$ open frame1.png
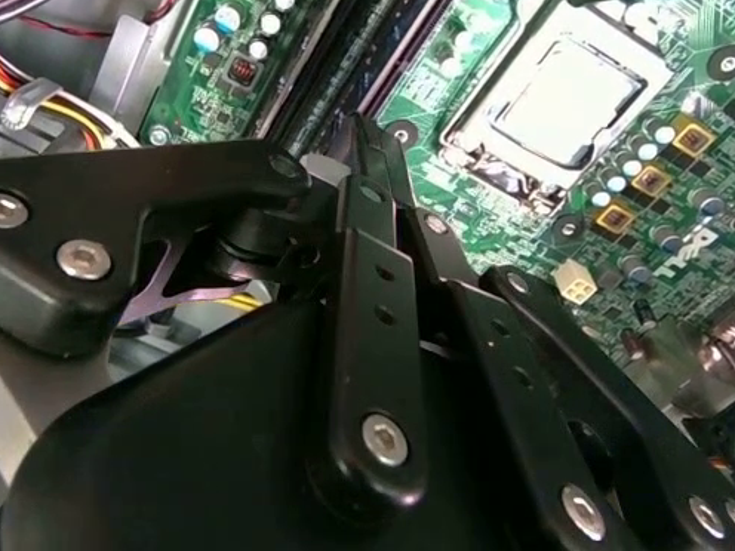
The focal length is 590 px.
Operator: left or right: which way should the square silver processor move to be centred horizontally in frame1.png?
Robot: left
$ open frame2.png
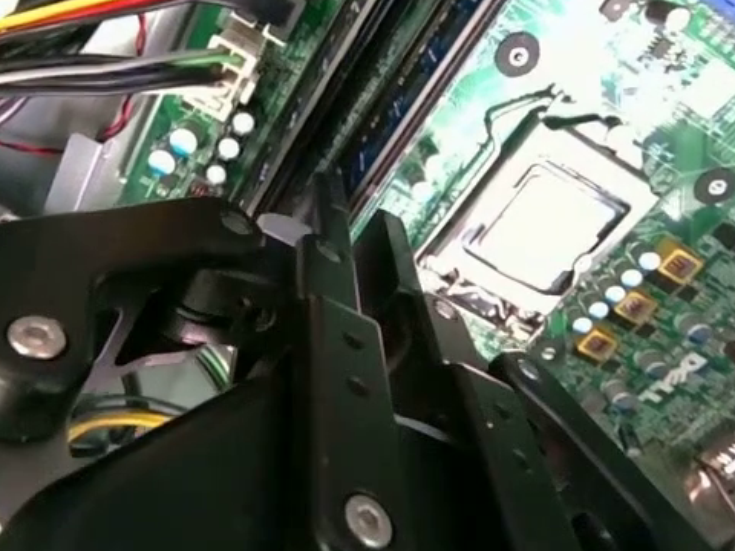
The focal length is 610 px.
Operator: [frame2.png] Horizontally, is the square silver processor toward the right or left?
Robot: right
